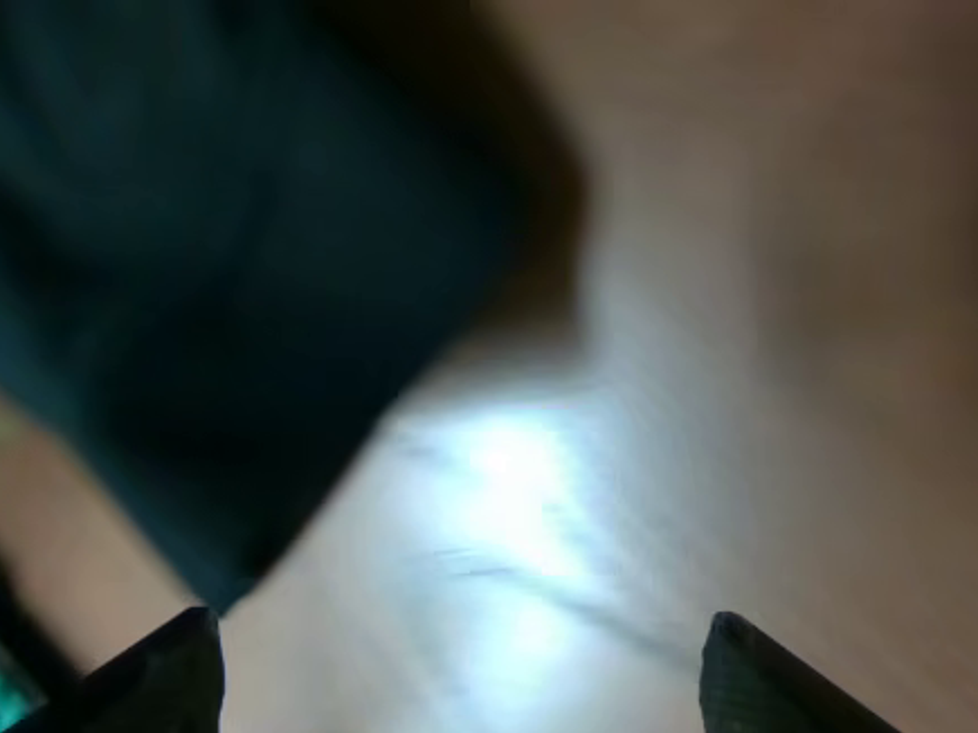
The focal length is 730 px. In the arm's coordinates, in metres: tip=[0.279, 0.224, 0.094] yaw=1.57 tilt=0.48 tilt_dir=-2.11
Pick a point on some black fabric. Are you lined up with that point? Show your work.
Black fabric: at (151, 203)
Spot straight below the gripper: (631, 464)
Gap right in the picture ≈ -0.134 m
Gap up in the picture ≈ 0.068 m
Picture right, in the arm's axes = (cos(yaw), sin(yaw)) = (cos(1.57), sin(1.57)) = (0.001, 1.000)
Picture up, in the arm's axes = (-sin(yaw), cos(yaw)) = (-1.000, 0.001)
Move = gap right * picture right + gap up * picture up = -0.134 * (0.001, 1.000) + 0.068 * (-1.000, 0.001) = (-0.068, -0.134) m
Goal = tip + move = (0.279, 0.224) + (-0.068, -0.134) = (0.211, 0.090) m
Length of the move = sqrt((-0.068)^2 + (-0.134)^2) = 0.150 m
Lined up (within 0.02 m)? 0.150 >= 0.02, so no
